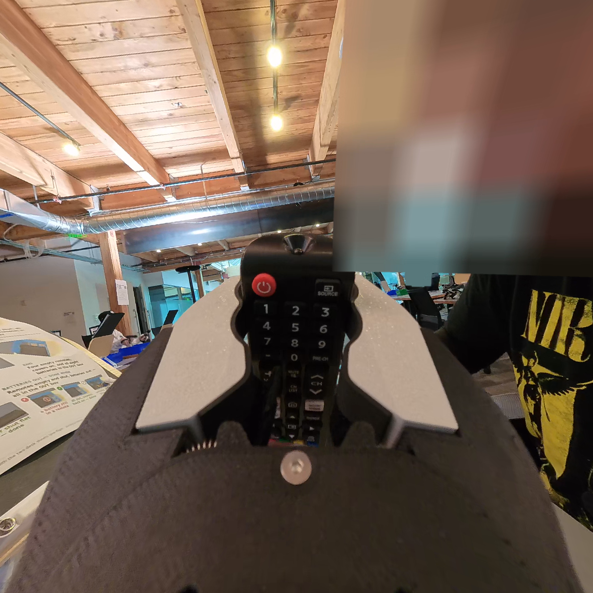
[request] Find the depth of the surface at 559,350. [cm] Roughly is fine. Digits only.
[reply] 30
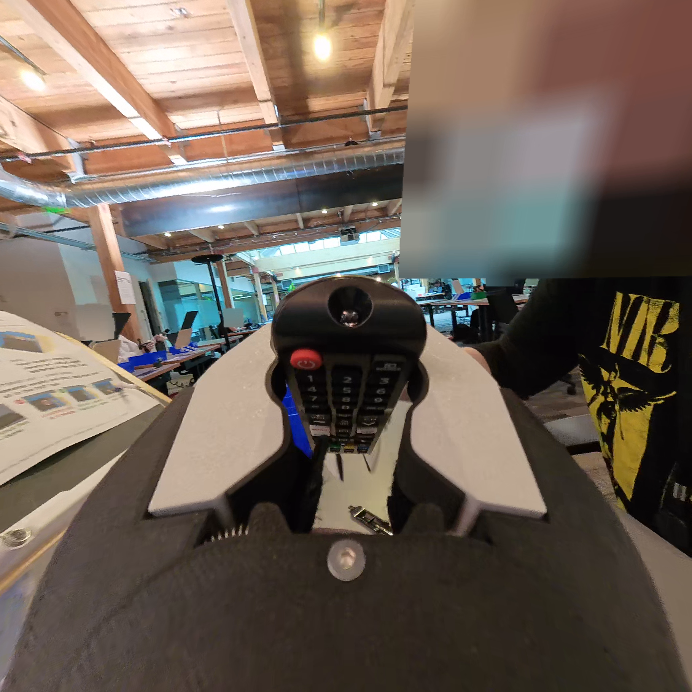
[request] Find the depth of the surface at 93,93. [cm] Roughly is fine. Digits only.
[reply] 308
